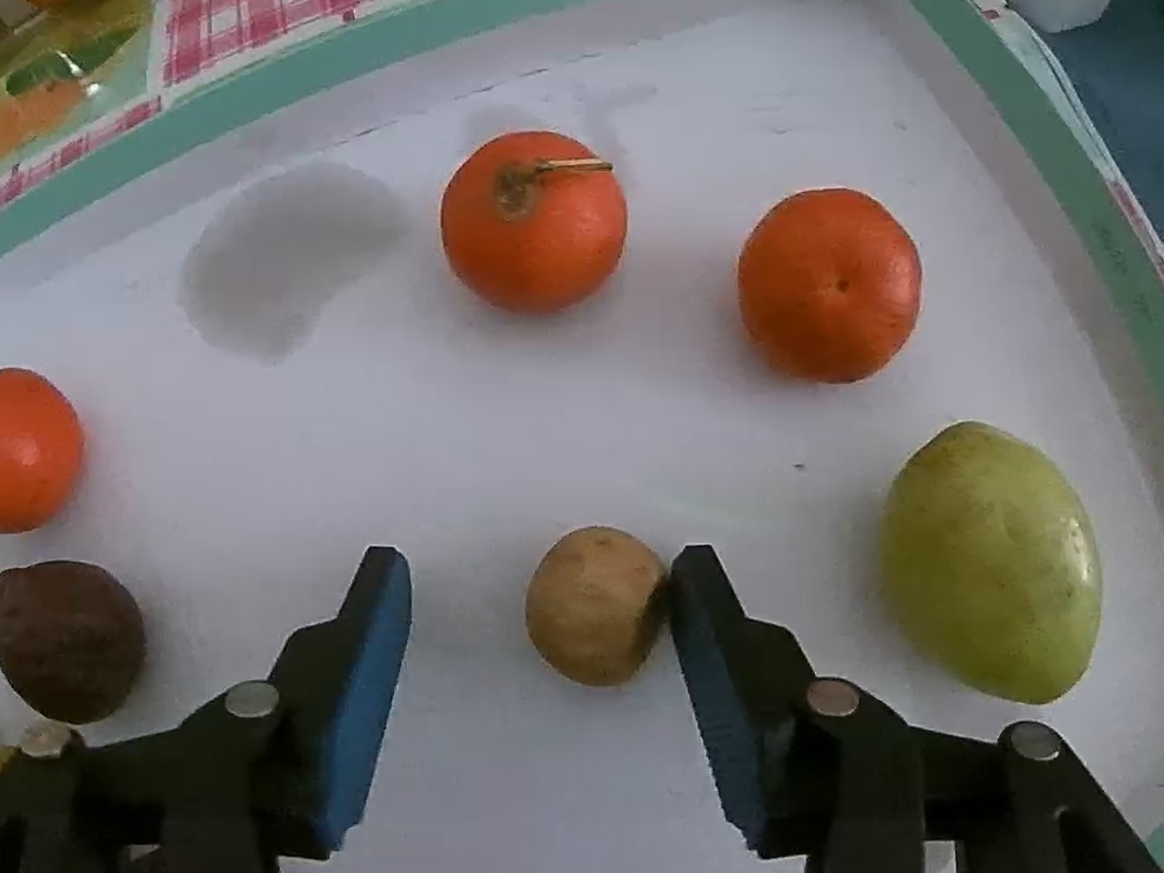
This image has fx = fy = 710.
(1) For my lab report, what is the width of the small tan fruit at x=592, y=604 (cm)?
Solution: 2.2
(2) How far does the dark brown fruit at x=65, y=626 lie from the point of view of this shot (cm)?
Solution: 10.7
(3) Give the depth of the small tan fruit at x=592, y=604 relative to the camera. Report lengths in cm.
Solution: 10.7
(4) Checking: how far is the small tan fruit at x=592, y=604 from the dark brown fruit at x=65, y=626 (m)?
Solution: 0.098
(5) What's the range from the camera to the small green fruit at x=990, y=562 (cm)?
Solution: 9.0
